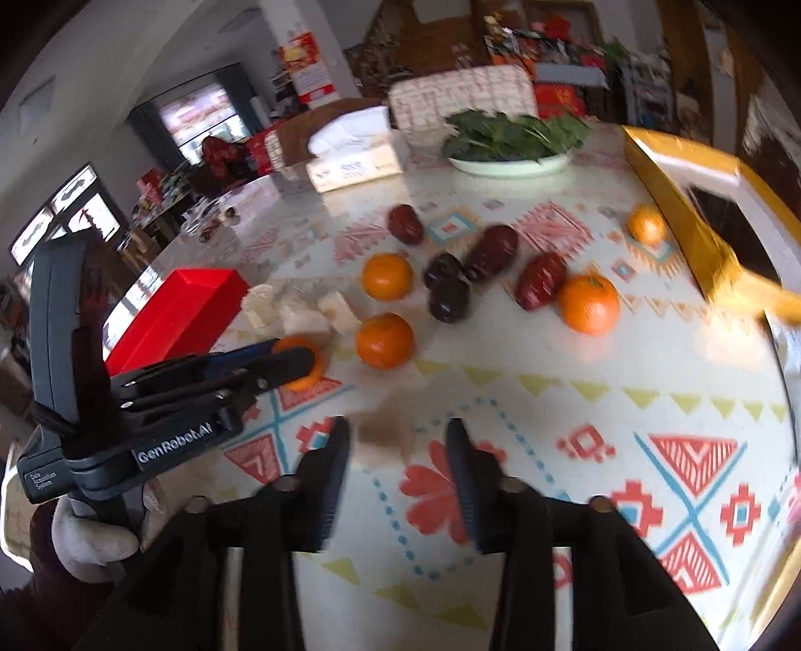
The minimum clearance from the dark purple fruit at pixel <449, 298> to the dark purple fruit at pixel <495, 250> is 0.014 meters.
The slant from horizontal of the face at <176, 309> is 1°.
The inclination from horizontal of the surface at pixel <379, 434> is 0°.
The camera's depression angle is 45°.
